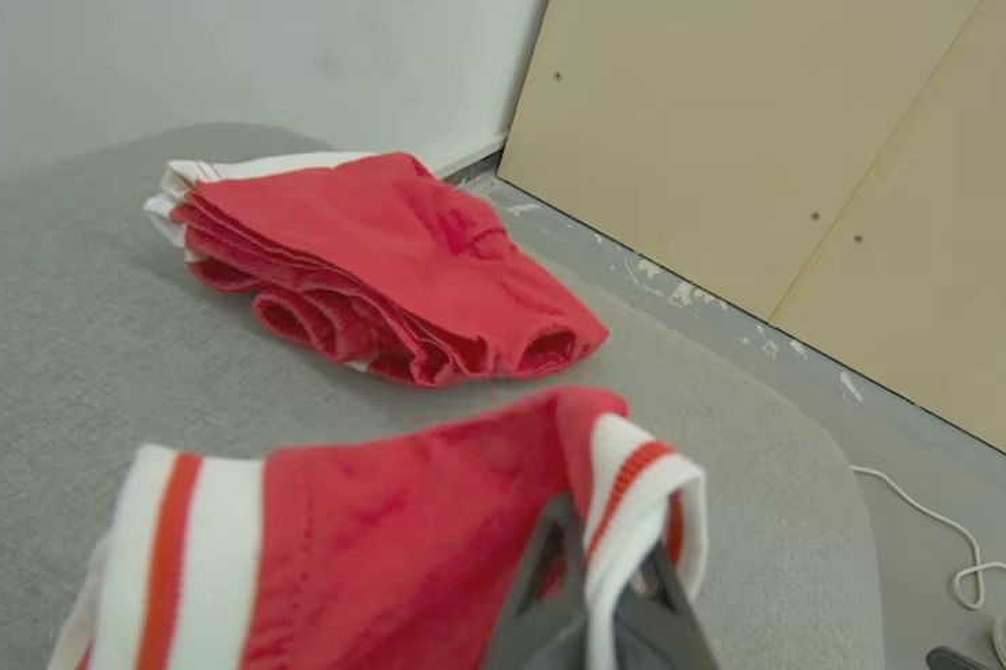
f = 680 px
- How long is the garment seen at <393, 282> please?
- It measures roughly 6.5 inches.
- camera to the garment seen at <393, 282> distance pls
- About 10.1 inches.
